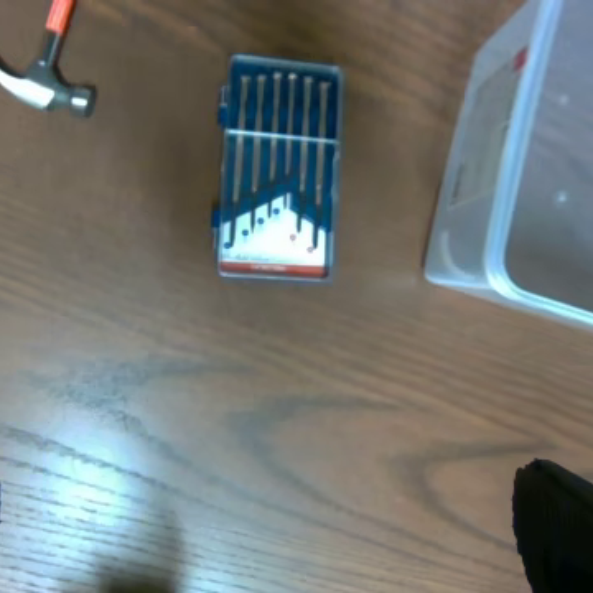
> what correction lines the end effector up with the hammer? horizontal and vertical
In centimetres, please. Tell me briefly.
Roughly 12.4 centimeters left and 4.6 centimeters up.
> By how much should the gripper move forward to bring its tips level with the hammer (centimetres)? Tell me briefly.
Around 25.3 centimeters forward.
